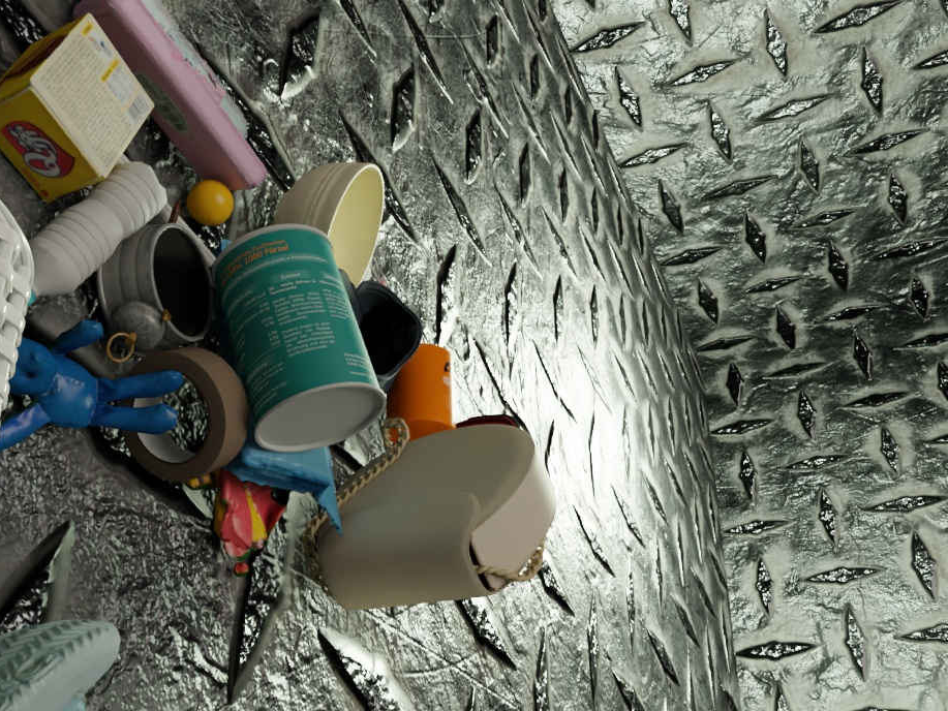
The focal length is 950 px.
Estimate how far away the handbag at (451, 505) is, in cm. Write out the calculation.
Endpoints: (316, 526), (551, 526)
True size ≈ 21.6 cm
Size in pixels = 551 − 316 = 235 px
Depth = focal length × true size / size in pixels = 950 × 21.6 / 235 = 87.3 cm
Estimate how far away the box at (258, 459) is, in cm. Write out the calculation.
Endpoints: (217, 304), (338, 530)
True size ≈ 22.3 cm
Size in pixels = √((338 − 217)² + (530 − 304)²) = 256 px
Depth = focal length × true size / size in pixels = 950 × 22.3 / 256 = 82.8 cm
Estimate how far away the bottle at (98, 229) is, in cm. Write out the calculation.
Endpoints: (34, 292), (157, 178)
True size ≈ 11.7 cm
Size in pixels = √((157 − 34)² + (292 − 178)²) = 168 px
Depth = focal length × true size / size in pixels = 950 × 11.7 / 168 = 66.2 cm
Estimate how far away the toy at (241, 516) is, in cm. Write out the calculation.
Endpoints: (190, 479), (246, 574)
True size ≈ 8.8 cm
Size in pixels = √((246 − 190)² + (574 − 479)²) = 110 px
Depth = focal length × true size / size in pixels = 950 × 8.8 / 110 = 76.0 cm
